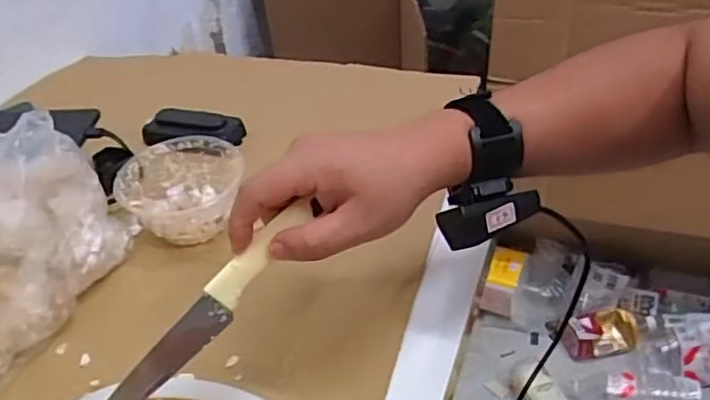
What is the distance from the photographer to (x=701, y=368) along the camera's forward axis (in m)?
1.154

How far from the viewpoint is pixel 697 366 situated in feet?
3.787

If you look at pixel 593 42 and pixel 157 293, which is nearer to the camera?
pixel 157 293

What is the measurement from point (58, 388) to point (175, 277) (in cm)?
12.1

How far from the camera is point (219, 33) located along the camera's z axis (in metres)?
1.203

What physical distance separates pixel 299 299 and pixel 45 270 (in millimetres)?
203

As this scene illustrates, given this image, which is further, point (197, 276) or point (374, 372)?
point (197, 276)

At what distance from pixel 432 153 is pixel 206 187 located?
0.926 feet

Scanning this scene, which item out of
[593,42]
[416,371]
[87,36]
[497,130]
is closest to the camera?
[497,130]

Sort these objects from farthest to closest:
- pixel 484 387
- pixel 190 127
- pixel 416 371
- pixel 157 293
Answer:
pixel 484 387
pixel 190 127
pixel 157 293
pixel 416 371

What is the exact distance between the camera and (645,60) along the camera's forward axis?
1.391ft

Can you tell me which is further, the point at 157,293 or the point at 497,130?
the point at 157,293

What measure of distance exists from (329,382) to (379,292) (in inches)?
3.47

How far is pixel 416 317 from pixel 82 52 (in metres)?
0.677

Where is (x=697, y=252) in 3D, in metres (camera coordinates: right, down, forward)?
(0.648, 0.099, 1.206)

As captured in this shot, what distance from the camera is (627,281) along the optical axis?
124.6 centimetres

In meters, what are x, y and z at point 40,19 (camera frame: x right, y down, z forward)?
(-0.418, -0.240, 0.846)

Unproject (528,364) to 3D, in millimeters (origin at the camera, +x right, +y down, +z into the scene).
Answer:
(339, 321, 1242)

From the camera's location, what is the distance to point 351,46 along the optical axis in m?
1.211

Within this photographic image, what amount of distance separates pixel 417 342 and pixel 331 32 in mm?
833

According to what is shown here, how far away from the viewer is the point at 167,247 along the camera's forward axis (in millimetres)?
568

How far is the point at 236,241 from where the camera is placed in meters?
0.387

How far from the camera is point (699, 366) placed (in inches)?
45.43
